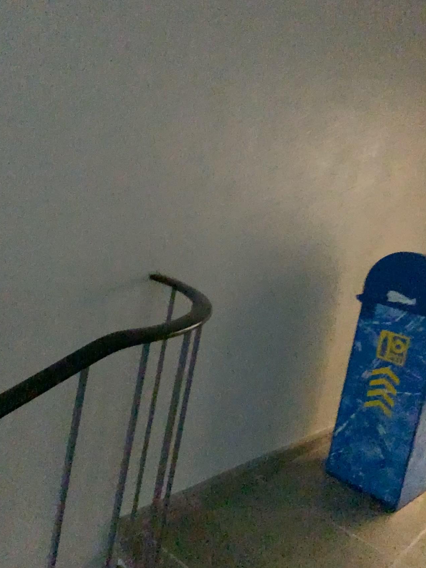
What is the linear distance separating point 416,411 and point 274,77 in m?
1.50

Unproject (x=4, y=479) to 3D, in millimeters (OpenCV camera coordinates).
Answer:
(-553, 517, 1428)

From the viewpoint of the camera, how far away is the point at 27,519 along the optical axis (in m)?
1.51

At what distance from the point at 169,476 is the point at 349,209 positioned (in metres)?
1.45

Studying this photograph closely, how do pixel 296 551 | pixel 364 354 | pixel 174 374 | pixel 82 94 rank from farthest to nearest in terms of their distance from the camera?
pixel 364 354 → pixel 296 551 → pixel 174 374 → pixel 82 94

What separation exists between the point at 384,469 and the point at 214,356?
38.5 inches

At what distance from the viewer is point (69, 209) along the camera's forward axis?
1.37 metres

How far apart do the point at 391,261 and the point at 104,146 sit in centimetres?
143

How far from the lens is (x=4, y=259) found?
127 cm

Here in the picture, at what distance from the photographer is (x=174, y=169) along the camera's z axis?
1.62 meters

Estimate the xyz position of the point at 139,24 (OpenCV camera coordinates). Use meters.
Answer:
(-0.19, -0.68, 1.38)

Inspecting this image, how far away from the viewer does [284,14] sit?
182cm

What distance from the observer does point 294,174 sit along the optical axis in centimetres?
212

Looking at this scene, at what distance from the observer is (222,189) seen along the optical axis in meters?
1.81

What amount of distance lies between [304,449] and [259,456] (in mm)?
337

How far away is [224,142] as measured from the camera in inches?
69.3

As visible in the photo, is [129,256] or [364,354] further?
[364,354]

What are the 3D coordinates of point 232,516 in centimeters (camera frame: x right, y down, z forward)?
(7, 88, 204)

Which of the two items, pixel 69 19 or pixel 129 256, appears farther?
pixel 129 256

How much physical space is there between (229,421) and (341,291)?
3.00 ft

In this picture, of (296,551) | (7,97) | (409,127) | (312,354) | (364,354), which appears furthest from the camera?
(409,127)

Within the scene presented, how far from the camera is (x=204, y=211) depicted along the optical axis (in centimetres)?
178

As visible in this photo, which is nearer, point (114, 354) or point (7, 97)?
point (7, 97)
